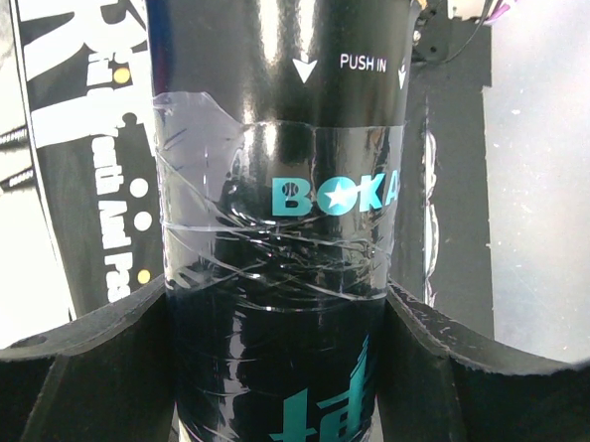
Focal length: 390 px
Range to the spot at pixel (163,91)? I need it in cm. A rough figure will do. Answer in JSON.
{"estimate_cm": 8}
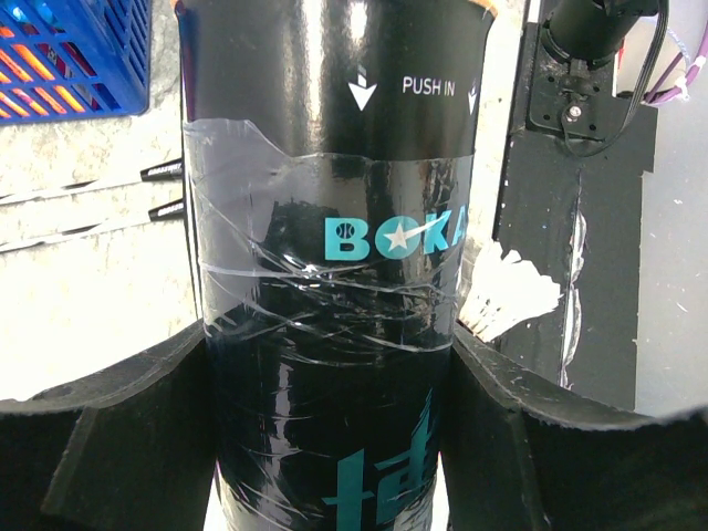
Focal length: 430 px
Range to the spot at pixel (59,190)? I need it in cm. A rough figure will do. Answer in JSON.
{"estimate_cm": 35}
